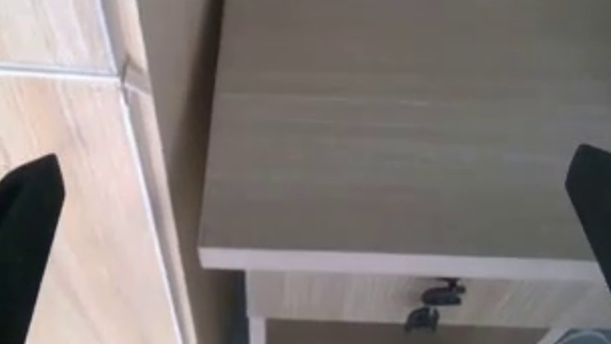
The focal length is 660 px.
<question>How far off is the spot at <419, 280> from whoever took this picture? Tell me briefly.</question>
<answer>Looking through the camera, the spot at <419, 280> is about 45 cm away.</answer>
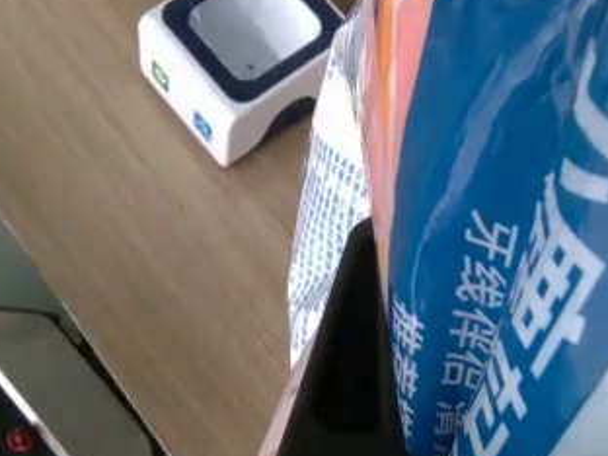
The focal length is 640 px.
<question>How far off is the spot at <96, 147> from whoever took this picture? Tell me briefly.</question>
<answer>Looking through the camera, the spot at <96, 147> is about 43 cm away.</answer>
